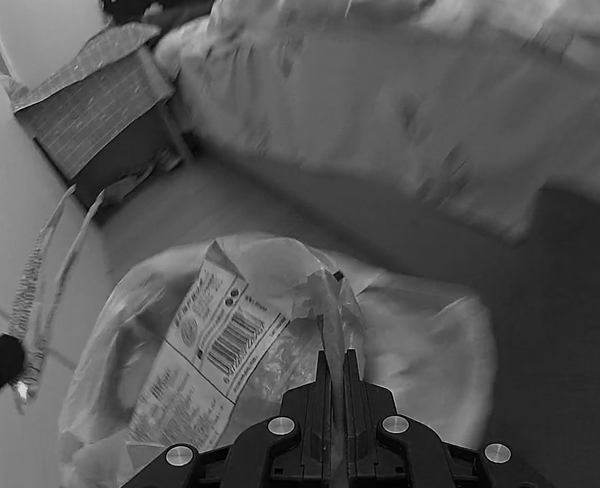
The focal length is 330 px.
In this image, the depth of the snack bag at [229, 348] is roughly 5.7 inches.
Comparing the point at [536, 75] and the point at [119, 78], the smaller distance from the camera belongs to the point at [536, 75].
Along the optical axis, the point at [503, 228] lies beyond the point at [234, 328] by 9.4 inches.
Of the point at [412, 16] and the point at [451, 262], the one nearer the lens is the point at [412, 16].
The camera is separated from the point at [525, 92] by 10.0 inches.
